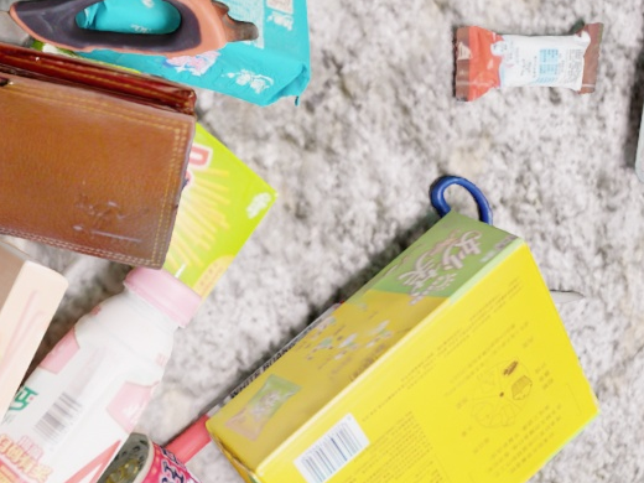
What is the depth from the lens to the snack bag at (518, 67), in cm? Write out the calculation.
Edge pixels: (454, 63), (599, 60)
Actual size across the view ≈ 9.0 cm
Apparent size = √((599 − 454)² + (63 − 60)²) = 145 px
Focal length ≈ 1140 px
Distance = focal length × actual size / apparent size = 1140 × 9.0 / 145 = 70.8 cm
